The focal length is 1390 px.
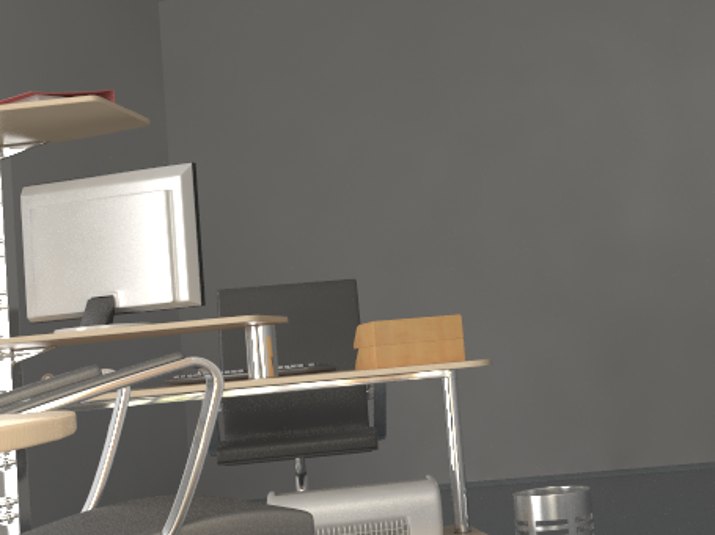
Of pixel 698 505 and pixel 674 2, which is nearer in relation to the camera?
pixel 698 505

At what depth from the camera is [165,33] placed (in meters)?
8.37

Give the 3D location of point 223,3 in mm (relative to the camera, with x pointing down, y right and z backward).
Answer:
(-1563, -784, -8318)

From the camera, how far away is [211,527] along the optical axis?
6.83 ft

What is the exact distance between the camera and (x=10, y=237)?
413cm

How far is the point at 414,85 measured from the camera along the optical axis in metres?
8.07

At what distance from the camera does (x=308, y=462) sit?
8.08m

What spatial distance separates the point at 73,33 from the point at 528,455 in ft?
11.0

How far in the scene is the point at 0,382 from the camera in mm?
4070

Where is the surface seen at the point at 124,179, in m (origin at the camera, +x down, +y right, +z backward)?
(-0.23, -0.61, -3.74)

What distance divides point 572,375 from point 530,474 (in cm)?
60

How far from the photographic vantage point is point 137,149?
25.6 ft

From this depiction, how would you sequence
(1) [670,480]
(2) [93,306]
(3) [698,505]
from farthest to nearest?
(1) [670,480], (3) [698,505], (2) [93,306]

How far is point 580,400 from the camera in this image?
7.79m

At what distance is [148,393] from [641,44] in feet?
16.7

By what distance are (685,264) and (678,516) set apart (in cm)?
232

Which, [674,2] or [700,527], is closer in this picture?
[700,527]

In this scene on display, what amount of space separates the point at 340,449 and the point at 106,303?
0.96 meters

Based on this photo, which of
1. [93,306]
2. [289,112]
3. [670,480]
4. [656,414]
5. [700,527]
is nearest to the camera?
[93,306]

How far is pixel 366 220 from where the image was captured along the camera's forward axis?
26.5ft

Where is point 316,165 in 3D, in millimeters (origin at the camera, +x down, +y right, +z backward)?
(-595, -233, -8155)

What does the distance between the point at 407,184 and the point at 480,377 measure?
3.89 feet

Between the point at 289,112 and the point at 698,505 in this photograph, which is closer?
the point at 698,505
